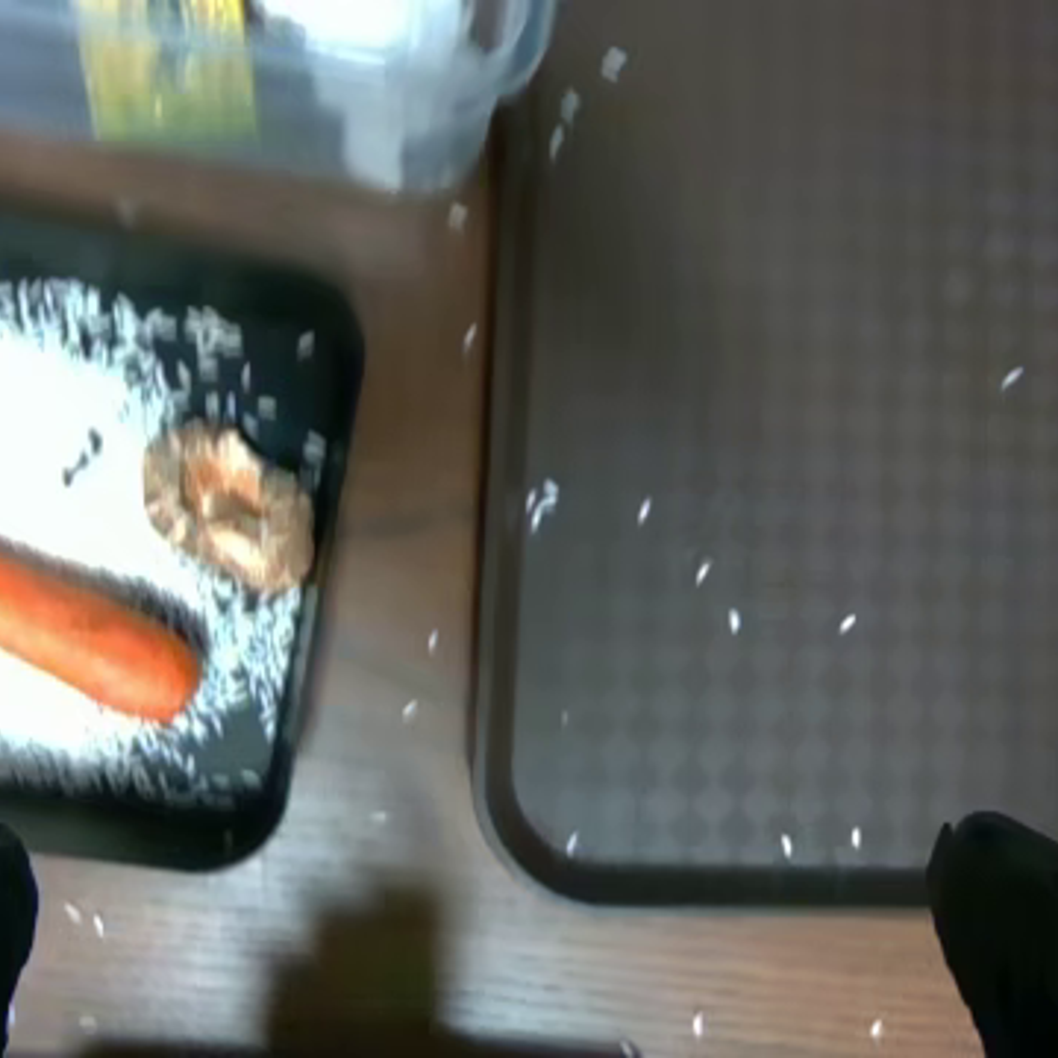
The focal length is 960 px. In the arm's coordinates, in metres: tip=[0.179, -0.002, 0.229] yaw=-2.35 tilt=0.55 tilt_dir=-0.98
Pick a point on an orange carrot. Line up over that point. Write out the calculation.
Orange carrot: pixel (104, 648)
Spot straight below the gripper: (399, 686)
Offset right in the image ≈ -0.091 m
Offset up in the image ≈ 0.014 m
Image right, in the arm's axes = (cos(yaw), sin(yaw)) = (cos(-2.35), sin(-2.35)) = (-0.703, -0.711)
Image up, in the arm's axes = (-sin(yaw), cos(yaw)) = (0.711, -0.703)
Move = offset right × image right + offset up × image up = -0.091 × (-0.703, -0.711) + 0.014 × (0.711, -0.703) = (0.074, 0.055) m
New position = tip + move = (0.179, -0.002) + (0.074, 0.055) = (0.253, 0.053) m
Distance to move = √(0.074² + 0.055²) = 0.092 m
Lined up to begin with (within 0.02 m)? 0.092 ≥ 0.02, so no
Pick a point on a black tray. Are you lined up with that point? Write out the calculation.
Black tray: pixel (874, 204)
Spot straight below the gripper: (399, 686)
Offset right in the image ≈ 0.174 m
Offset up in the image ≈ 0.179 m
Image right, in the arm's axes = (cos(yaw), sin(yaw)) = (cos(-2.35), sin(-2.35)) = (-0.703, -0.711)
Image up, in the arm's axes = (-sin(yaw), cos(yaw)) = (0.711, -0.703)
Move = offset right × image right + offset up × image up = 0.174 × (-0.703, -0.711) + 0.179 × (0.711, -0.703) = (0.005, -0.250) m
New position = tip + move = (0.179, -0.002) + (0.005, -0.250) = (0.184, -0.252) m
Distance to move = √(0.005² + (-0.250)²) = 0.250 m
Lined up (within 0.02 m)? 0.250 ≥ 0.02, so no
